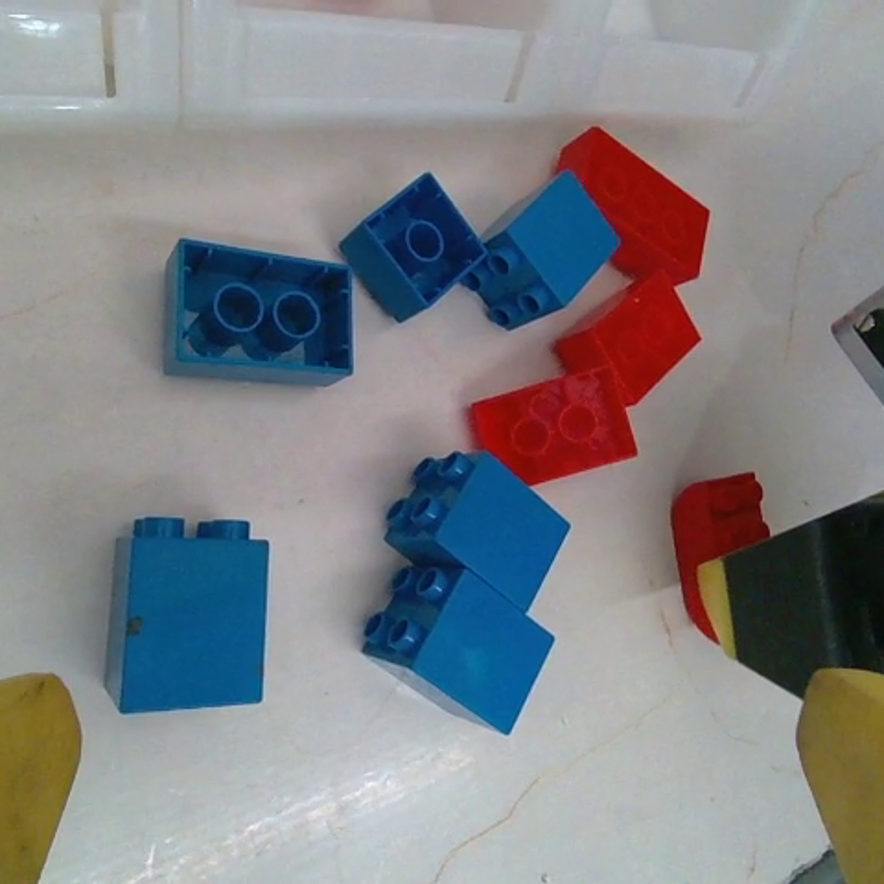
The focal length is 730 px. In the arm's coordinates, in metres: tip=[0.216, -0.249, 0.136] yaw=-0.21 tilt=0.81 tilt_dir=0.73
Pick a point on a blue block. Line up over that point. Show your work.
Blue block: pixel (188, 612)
Spot straight below the gripper: (236, 648)
Offset right in the image: about -0.012 m
Offset up in the image: about 0.009 m
Image right, in the arm's axes = (cos(yaw), sin(yaw)) = (cos(-0.21), sin(-0.21)) = (0.978, -0.208)
Image up, in the arm's axes = (-sin(yaw), cos(yaw)) = (0.208, 0.978)
Move = offset right * image right + offset up * image up = -0.012 * (0.978, -0.208) + 0.009 * (0.208, 0.978) = (-0.010, 0.011) m
New position = tip + move = (0.216, -0.249) + (-0.010, 0.011) = (0.206, -0.238) m
Distance to move = sqrt((-0.010)^2 + 0.011^2) = 0.015 m
Lined up before the move (within 0.02 m)? 0.015 < 0.02, so yes
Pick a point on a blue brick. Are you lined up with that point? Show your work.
Blue brick: pixel (450, 630)
Spot straight below the gripper: (236, 648)
Offset right in the image: about 0.058 m
Offset up in the image: about 0.001 m
Image right, in the arm's axes = (cos(yaw), sin(yaw)) = (cos(-0.21), sin(-0.21)) = (0.978, -0.208)
Image up, in the arm's axes = (-sin(yaw), cos(yaw)) = (0.208, 0.978)
Move = offset right * image right + offset up * image up = 0.058 * (0.978, -0.208) + 0.001 * (0.208, 0.978) = (0.057, -0.011) m
New position = tip + move = (0.216, -0.249) + (0.057, -0.011) = (0.273, -0.260) m
Distance to move = sqrt(0.057^2 + (-0.011)^2) = 0.058 m
Lined up (within 0.02 m)? 0.058 >= 0.02, so no
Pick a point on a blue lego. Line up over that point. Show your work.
Blue lego: pixel (413, 249)
Spot straight below the gripper: (236, 648)
Offset right in the image: about 0.051 m
Offset up in the image: about 0.113 m
Image right, in the arm's axes = (cos(yaw), sin(yaw)) = (cos(-0.21), sin(-0.21)) = (0.978, -0.208)
Image up, in the arm's axes = (-sin(yaw), cos(yaw)) = (0.208, 0.978)
Move = offset right * image right + offset up * image up = 0.051 * (0.978, -0.208) + 0.113 * (0.208, 0.978) = (0.073, 0.100) m
New position = tip + move = (0.216, -0.249) + (0.073, 0.100) = (0.289, -0.149) m
Distance to move = sqrt(0.073^2 + 0.100^2) = 0.124 m
Lined up before the move (within 0.02 m)? 0.124 >= 0.02, so no
